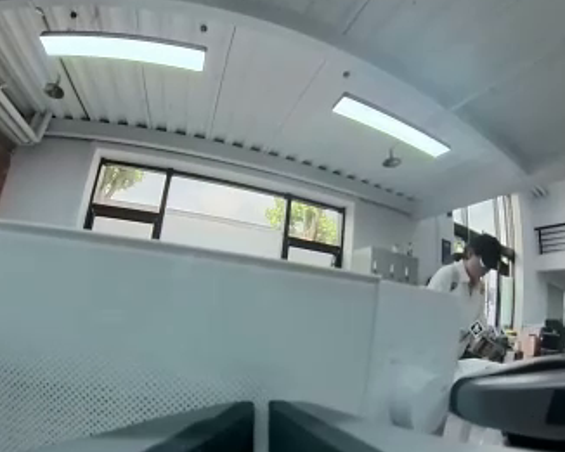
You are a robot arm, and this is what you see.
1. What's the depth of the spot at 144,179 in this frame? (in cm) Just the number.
307.6
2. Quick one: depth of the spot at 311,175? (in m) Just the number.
3.563
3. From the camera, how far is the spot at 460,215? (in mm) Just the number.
5219
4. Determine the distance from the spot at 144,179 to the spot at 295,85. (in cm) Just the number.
209.8
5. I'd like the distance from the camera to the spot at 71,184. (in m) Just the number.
2.493
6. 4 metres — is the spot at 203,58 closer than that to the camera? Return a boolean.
true
